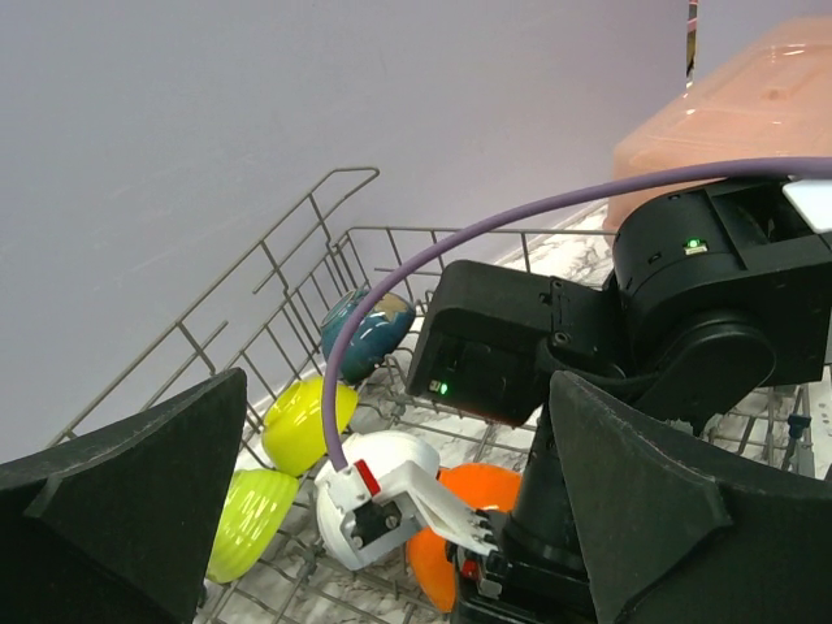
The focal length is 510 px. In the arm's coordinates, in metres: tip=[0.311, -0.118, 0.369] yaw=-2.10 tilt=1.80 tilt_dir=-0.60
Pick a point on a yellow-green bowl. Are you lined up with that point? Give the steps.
Yellow-green bowl: at (261, 494)
Going straight down, the gripper lands at: (477, 576)
Gap right in the image ≈ -0.201 m
Gap up in the image ≈ 0.156 m
Image right, in the arm's axes = (cos(yaw), sin(yaw)) = (cos(-2.10), sin(-2.10)) = (-0.505, -0.863)
Image up, in the arm's axes = (-sin(yaw), cos(yaw)) = (0.863, -0.505)
Move = gap right × image right + gap up × image up = -0.201 × (-0.505, -0.863) + 0.156 × (0.863, -0.505) = (0.236, 0.095) m
Target = tip + move = (0.311, -0.118) + (0.236, 0.095) = (0.547, -0.023) m
Length of the move = √(0.236² + 0.095²) = 0.254 m
Lined up (within 0.02 m)? 0.254 ≥ 0.02, so no
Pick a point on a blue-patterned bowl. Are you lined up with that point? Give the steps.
Blue-patterned bowl: at (382, 330)
Going straight down, the gripper lands at: (477, 576)
Gap right in the image ≈ -0.093 m
Gap up in the image ≈ 0.324 m
Image right, in the arm's axes = (cos(yaw), sin(yaw)) = (cos(-2.10), sin(-2.10)) = (-0.505, -0.863)
Image up, in the arm's axes = (-sin(yaw), cos(yaw)) = (0.863, -0.505)
Move = gap right × image right + gap up × image up = -0.093 × (-0.505, -0.863) + 0.324 × (0.863, -0.505) = (0.327, -0.083) m
Target = tip + move = (0.311, -0.118) + (0.327, -0.083) = (0.638, -0.201) m
Length of the move = √(0.327² + (-0.083)²) = 0.337 m
Lined up (within 0.02 m)? 0.337 ≥ 0.02, so no
